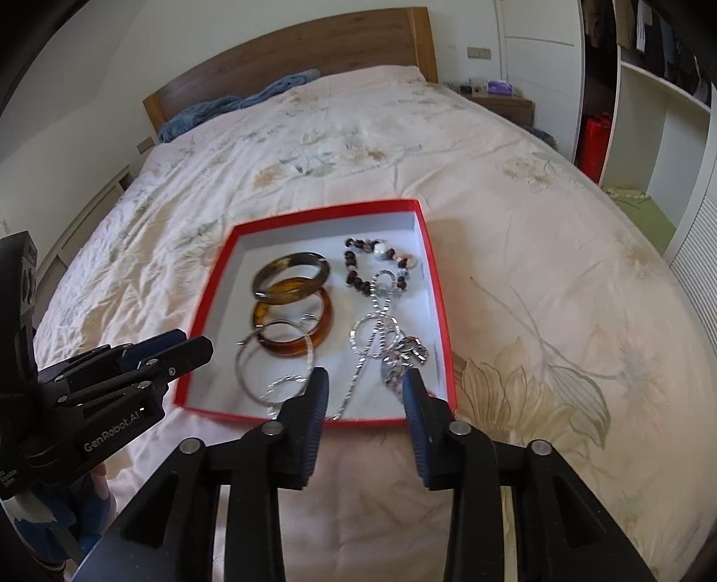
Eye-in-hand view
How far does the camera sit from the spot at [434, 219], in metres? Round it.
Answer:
0.27
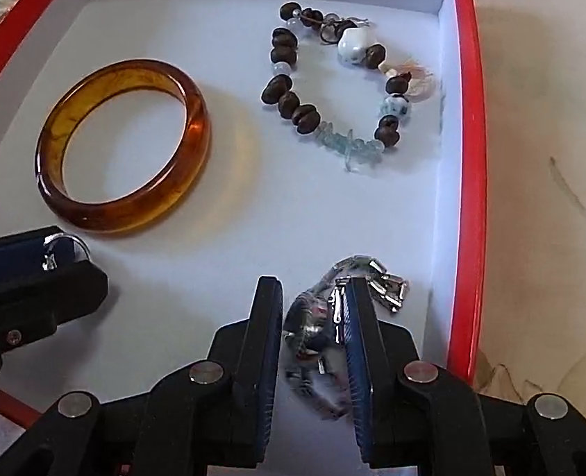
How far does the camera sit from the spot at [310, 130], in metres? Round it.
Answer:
0.15
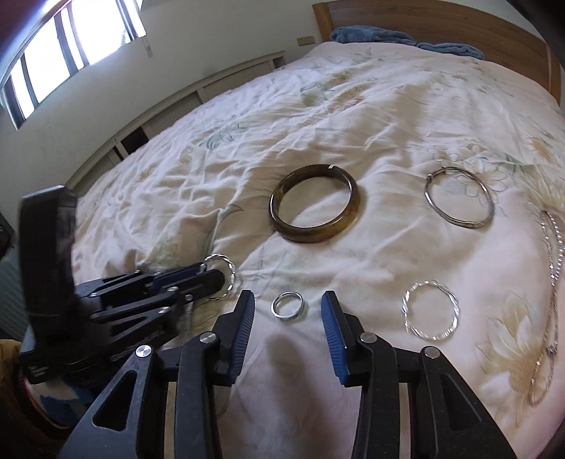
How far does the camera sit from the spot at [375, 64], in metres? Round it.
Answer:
0.55
